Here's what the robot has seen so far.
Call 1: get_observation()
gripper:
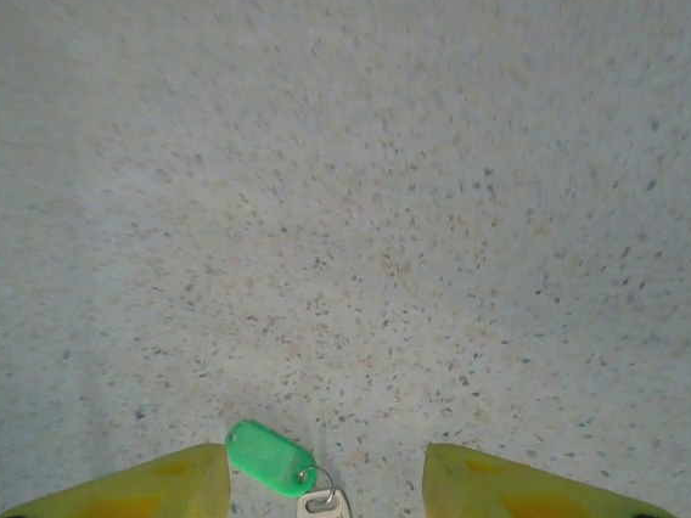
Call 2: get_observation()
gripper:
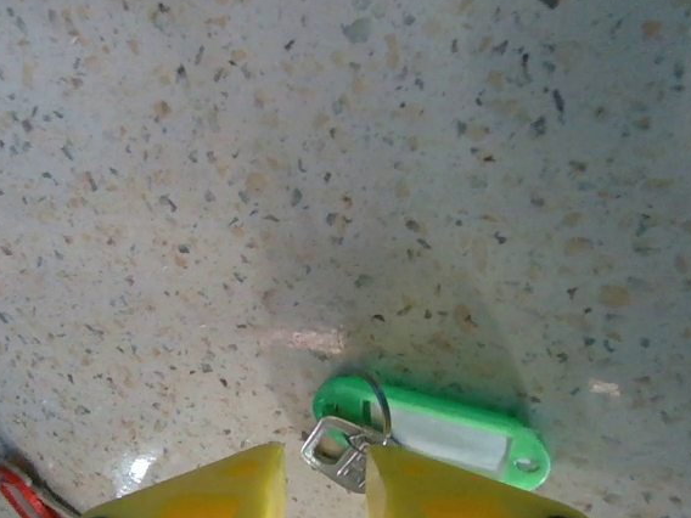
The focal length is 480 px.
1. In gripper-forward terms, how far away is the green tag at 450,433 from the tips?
0.006 m
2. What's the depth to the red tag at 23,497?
0.189 m
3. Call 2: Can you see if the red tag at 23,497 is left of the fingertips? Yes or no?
yes
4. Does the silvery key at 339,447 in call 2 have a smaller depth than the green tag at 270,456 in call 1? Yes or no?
yes
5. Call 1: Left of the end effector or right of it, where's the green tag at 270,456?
left
